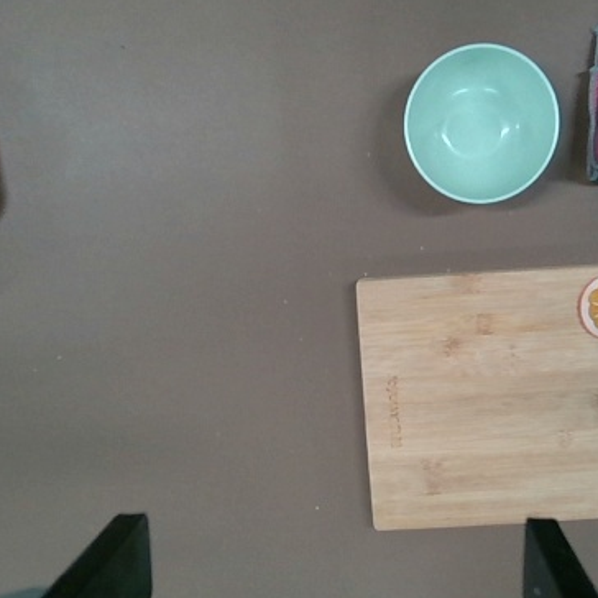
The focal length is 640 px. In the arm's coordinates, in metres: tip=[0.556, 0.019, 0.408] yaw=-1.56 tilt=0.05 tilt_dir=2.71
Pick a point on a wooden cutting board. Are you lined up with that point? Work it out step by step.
Wooden cutting board: at (513, 398)
Going straight down, the gripper lands at: (377, 298)
Gap right in the picture: about 0.121 m
Gap up in the picture: about -0.093 m
Picture right, in the arm's axes = (cos(yaw), sin(yaw)) = (cos(-1.56), sin(-1.56)) = (0.011, -1.000)
Picture up, in the arm's axes = (-sin(yaw), cos(yaw)) = (1.000, 0.011)
Move = gap right * picture right + gap up * picture up = 0.121 * (0.011, -1.000) + (-0.093) * (1.000, 0.011) = (-0.092, -0.122) m
New position = tip + move = (0.556, 0.019) + (-0.092, -0.122) = (0.464, -0.103) m
Distance to move = sqrt((-0.092)^2 + (-0.122)^2) = 0.153 m
Lined up (within 0.02 m)? 0.153 >= 0.02, so no
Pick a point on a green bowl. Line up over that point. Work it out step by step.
Green bowl: at (480, 124)
Going straight down, the gripper lands at: (377, 298)
Gap right in the picture: about 0.089 m
Gap up in the picture: about 0.146 m
Picture right, in the arm's axes = (cos(yaw), sin(yaw)) = (cos(-1.56), sin(-1.56)) = (0.011, -1.000)
Picture up, in the arm's axes = (-sin(yaw), cos(yaw)) = (1.000, 0.011)
Move = gap right * picture right + gap up * picture up = 0.089 * (0.011, -1.000) + 0.146 * (1.000, 0.011) = (0.147, -0.087) m
New position = tip + move = (0.556, 0.019) + (0.147, -0.087) = (0.703, -0.068) m
Distance to move = sqrt(0.147^2 + (-0.087)^2) = 0.171 m
Lined up to begin with (within 0.02 m)? 0.171 >= 0.02, so no
